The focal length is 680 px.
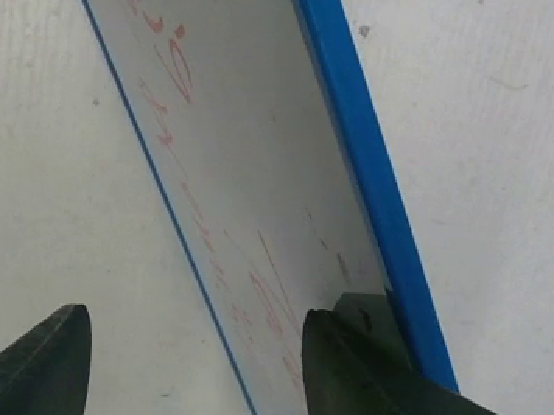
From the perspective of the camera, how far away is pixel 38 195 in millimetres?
304

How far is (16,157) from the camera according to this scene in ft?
0.983

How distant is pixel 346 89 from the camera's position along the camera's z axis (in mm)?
109

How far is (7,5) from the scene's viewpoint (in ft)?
0.939

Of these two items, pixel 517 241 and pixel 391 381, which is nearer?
pixel 391 381

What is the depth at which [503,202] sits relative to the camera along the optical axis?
329 millimetres

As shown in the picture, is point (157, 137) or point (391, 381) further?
point (157, 137)

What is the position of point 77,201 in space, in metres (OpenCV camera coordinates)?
(-0.093, -0.003, 0.307)

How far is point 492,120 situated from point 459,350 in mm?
113

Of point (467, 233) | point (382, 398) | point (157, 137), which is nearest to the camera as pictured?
point (382, 398)

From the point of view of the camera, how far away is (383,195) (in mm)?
114

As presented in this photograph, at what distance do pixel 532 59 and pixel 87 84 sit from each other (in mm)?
199

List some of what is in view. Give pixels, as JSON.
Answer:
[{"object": "board", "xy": [223, 132]}]

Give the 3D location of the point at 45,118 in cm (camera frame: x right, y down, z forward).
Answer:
(-10.4, -4.0, 29.8)

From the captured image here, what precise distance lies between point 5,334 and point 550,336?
269 mm

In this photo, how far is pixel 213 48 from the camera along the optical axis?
15.9 cm

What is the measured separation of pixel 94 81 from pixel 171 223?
2.87 inches

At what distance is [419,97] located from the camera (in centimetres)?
31.4
